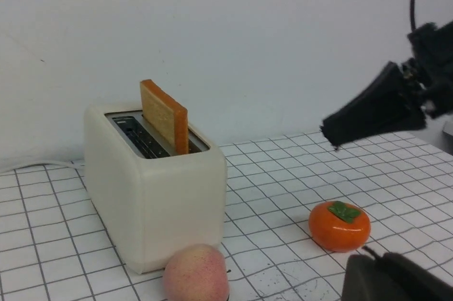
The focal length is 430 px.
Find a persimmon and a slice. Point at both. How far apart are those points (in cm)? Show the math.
Persimmon: at (339, 221), depth ≈ 61.5 cm
Slice: at (164, 113), depth ≈ 52.2 cm
Offset across the image ≈ 27.7 cm
Depth offset = 61.5 - 52.2 = 9.3 cm
Straight-line distance = √(offset across the image² + depth offset²) = √(27.7² + 9.3²) = 29.2 cm
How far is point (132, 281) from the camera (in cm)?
54.5
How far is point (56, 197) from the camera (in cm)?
68.8
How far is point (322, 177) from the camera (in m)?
0.84
